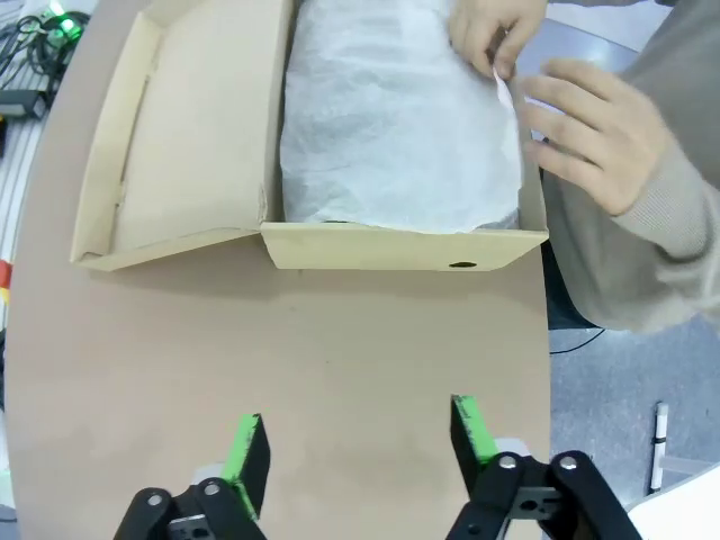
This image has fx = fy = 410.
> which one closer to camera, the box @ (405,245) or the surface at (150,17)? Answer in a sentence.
The closer one is the box @ (405,245).
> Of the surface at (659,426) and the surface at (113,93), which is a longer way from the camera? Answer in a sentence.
The surface at (659,426) is the more distant one.
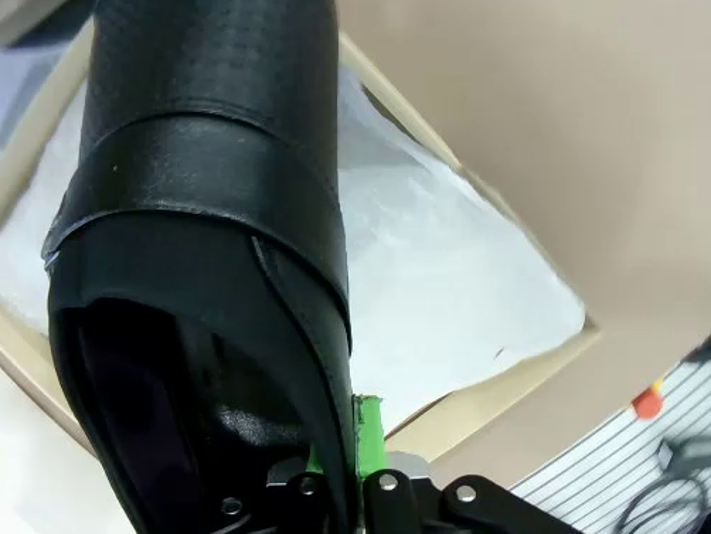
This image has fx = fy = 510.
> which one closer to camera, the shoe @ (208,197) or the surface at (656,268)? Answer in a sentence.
The closer one is the shoe @ (208,197).
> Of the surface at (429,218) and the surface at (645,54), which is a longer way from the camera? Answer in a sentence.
The surface at (645,54) is the more distant one.
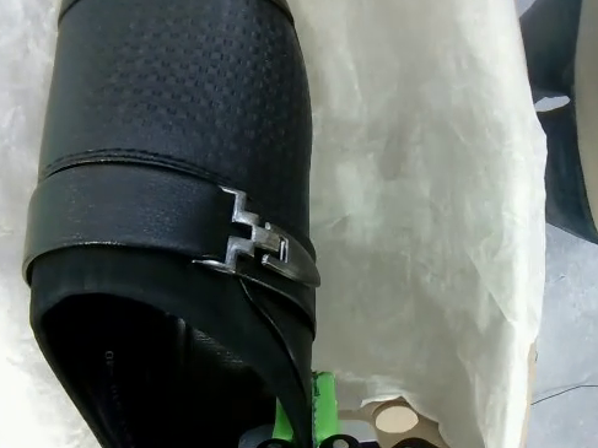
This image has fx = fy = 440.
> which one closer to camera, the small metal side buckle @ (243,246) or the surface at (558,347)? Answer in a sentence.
The closer one is the small metal side buckle @ (243,246).
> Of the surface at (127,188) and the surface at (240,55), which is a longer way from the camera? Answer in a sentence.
The surface at (240,55) is the more distant one.
